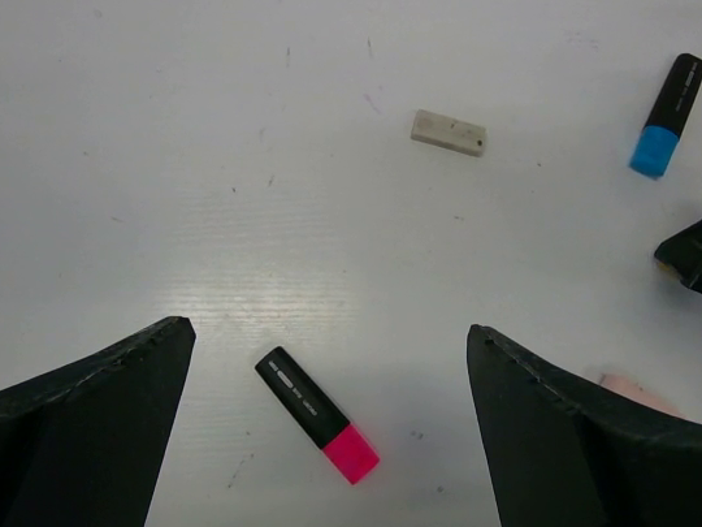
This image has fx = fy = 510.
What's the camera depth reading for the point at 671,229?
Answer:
0.389 m
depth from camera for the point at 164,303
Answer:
0.363 m
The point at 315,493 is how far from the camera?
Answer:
0.346 m
